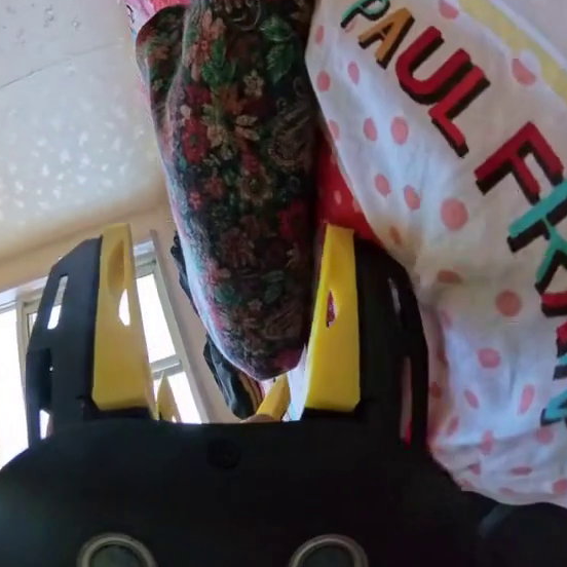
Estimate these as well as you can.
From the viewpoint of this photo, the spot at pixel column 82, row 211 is 1.69 m away.
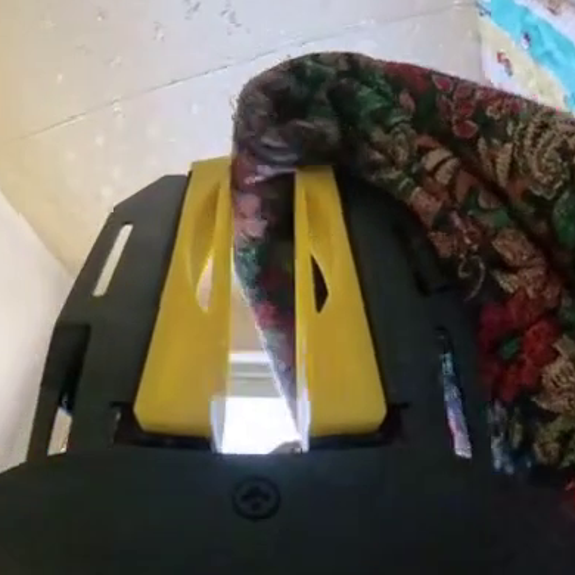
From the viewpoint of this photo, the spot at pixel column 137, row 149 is 1.53 m away.
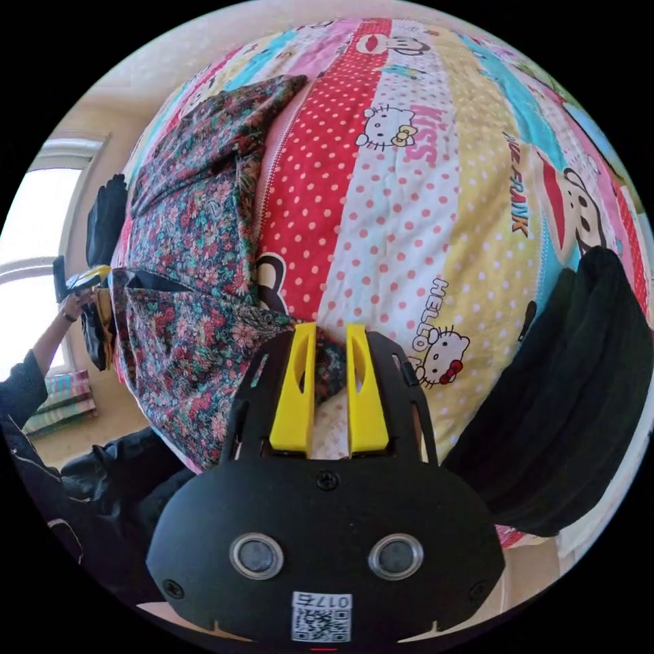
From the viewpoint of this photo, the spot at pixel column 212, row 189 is 0.21 m away.
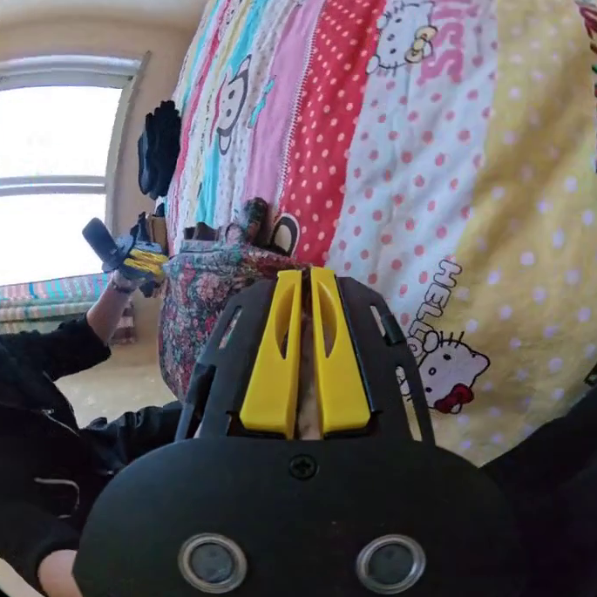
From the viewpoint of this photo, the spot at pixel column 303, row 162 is 0.22 m away.
